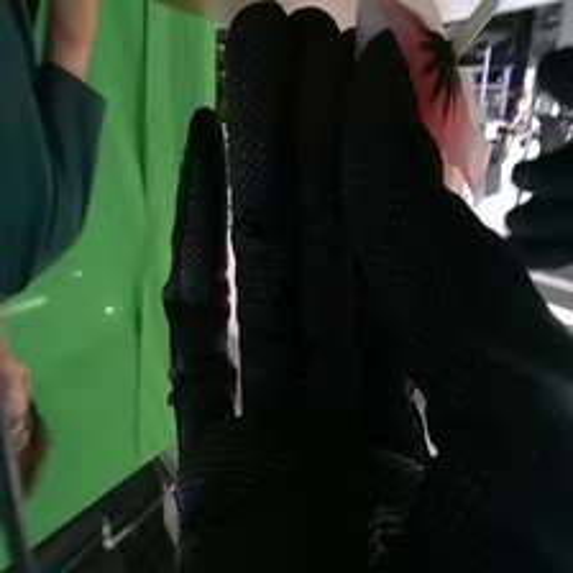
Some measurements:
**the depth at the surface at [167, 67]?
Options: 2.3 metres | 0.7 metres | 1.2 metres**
1.2 metres

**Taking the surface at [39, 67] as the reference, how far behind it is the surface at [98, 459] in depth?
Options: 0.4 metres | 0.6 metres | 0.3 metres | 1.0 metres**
0.6 metres

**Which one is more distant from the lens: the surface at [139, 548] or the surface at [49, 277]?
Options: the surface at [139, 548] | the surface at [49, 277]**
the surface at [139, 548]

